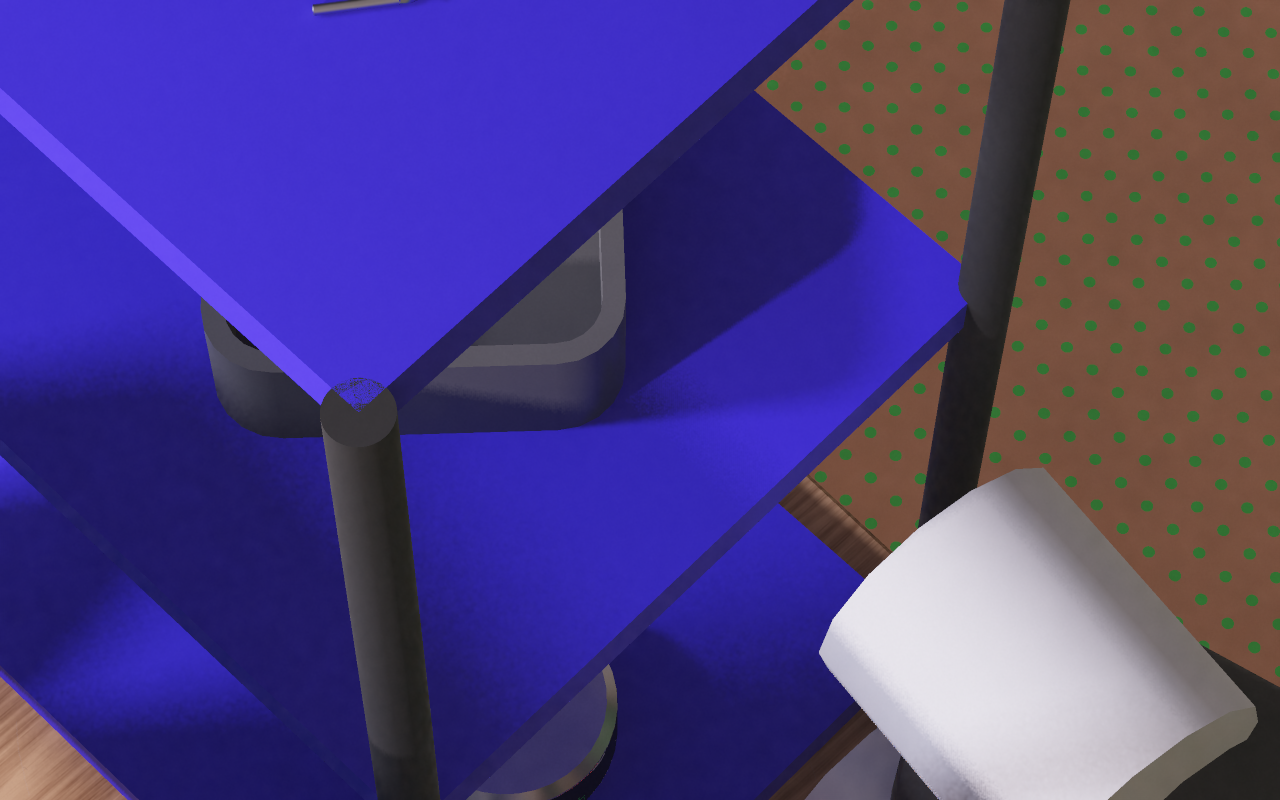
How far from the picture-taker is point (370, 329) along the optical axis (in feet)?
3.30

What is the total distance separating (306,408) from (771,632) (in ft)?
1.18

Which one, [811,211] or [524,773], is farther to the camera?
[524,773]

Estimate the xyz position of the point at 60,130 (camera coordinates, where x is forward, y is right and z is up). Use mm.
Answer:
(1029, -145, 68)

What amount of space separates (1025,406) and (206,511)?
129.4 cm

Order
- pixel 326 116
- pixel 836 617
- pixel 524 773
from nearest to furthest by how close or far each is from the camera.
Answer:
pixel 326 116
pixel 836 617
pixel 524 773

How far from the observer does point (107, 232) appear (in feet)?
4.44

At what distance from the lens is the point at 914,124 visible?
103.68 inches

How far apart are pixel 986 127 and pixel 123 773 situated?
0.51 meters

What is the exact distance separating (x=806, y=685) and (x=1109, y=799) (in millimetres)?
377

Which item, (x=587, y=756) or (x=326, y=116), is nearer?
(x=326, y=116)

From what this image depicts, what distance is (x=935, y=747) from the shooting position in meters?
1.27

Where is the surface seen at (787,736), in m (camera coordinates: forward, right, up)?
(1.594, 0.057, -0.131)

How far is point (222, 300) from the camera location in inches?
40.01

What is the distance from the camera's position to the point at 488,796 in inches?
60.90

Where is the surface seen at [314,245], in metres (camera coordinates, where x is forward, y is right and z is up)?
(1.015, -0.081, 0.038)

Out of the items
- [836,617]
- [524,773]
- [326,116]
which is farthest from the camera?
[524,773]

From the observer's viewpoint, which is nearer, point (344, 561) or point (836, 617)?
point (344, 561)

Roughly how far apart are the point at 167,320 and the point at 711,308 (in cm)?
17.8

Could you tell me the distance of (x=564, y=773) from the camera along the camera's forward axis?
1550mm

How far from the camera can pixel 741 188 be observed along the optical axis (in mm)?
1361

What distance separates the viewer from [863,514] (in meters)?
2.51

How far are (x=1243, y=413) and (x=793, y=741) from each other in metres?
1.01
